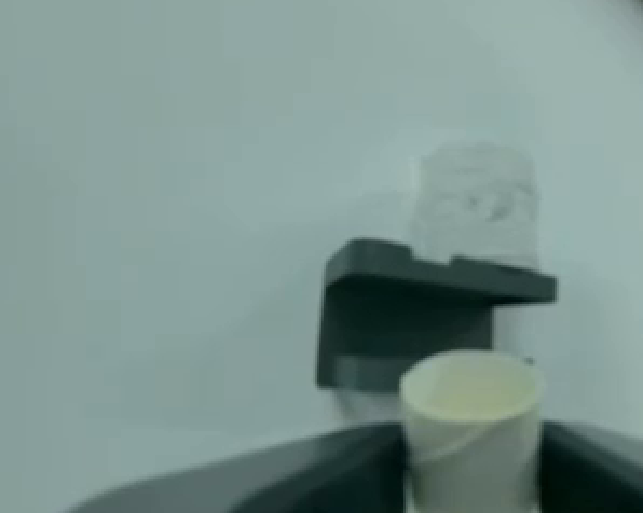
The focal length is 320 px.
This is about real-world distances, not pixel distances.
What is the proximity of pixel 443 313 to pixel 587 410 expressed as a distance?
0.251 m

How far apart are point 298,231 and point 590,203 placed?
1.328 ft

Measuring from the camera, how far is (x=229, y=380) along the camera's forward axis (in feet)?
0.791

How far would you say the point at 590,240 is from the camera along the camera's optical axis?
13.30 inches

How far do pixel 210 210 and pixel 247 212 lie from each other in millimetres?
27

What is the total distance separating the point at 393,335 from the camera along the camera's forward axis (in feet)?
0.864

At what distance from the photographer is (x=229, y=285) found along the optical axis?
0.255m

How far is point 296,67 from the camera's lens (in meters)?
0.301

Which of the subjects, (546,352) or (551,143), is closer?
(546,352)

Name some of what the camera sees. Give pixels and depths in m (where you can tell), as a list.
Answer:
- roll (477, 205): 0.201 m
- tube (473, 477)
- holder (404, 307): 0.270 m

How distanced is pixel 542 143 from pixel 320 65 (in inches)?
11.81

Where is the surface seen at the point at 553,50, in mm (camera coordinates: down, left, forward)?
(-380, -364, 414)

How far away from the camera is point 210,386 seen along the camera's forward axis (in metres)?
0.238

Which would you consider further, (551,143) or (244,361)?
(551,143)

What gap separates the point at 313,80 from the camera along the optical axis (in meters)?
0.302

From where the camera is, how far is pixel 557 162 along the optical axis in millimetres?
354

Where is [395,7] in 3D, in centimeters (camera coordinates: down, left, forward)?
(-30.6, -6.4, 34.5)

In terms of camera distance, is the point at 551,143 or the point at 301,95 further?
the point at 551,143
